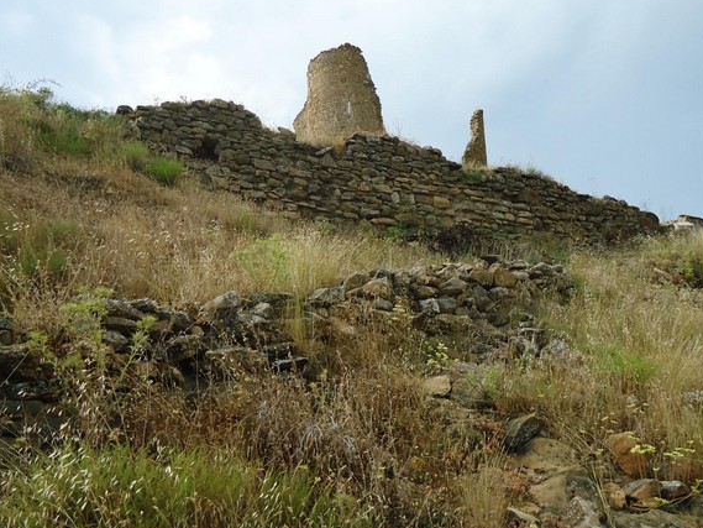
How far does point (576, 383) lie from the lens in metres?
3.29

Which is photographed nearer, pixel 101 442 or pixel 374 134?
pixel 101 442

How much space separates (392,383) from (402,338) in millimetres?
775

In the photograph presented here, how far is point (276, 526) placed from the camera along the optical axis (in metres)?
1.92

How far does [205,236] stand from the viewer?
582cm

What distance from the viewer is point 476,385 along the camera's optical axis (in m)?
3.41

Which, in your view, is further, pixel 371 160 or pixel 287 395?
pixel 371 160

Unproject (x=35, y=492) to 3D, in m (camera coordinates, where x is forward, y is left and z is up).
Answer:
(1.88, 1.00, -0.73)

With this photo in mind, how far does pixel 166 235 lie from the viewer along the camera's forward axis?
5.09 m

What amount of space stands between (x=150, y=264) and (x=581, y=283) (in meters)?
4.43

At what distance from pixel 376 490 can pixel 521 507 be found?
72 cm

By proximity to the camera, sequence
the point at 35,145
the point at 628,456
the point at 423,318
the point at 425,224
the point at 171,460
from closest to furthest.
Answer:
1. the point at 171,460
2. the point at 628,456
3. the point at 423,318
4. the point at 35,145
5. the point at 425,224

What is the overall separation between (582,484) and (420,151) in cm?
858

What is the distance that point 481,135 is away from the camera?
13.2m

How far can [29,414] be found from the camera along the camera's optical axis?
2.54m

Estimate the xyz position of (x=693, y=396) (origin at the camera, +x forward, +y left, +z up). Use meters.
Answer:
(3.17, -2.01, -0.78)

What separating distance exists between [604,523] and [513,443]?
2.18ft

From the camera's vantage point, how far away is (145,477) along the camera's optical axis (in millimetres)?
1988

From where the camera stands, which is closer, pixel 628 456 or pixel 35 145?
pixel 628 456

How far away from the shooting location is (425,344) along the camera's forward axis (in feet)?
13.3

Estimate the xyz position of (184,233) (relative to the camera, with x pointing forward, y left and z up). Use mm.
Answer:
(5702, 1640, 310)

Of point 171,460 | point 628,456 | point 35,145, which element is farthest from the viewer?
point 35,145

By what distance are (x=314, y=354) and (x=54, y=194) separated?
4184mm
